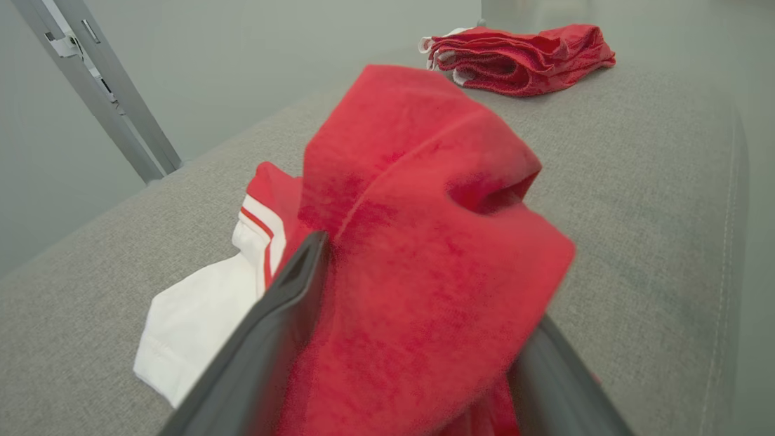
the cloth at pixel (519, 66) how wide
Use a full sentence.
The width of the cloth at pixel (519, 66) is 2.2 in.
how long is the cloth at pixel (519, 66) actually, not in the image
Use a full sentence.
The length of the cloth at pixel (519, 66) is about 8.4 in.
how far away is the cloth at pixel (519, 66) from the camera in this shot
Use a full sentence.
The photo places the cloth at pixel (519, 66) at a depth of 12.6 in.
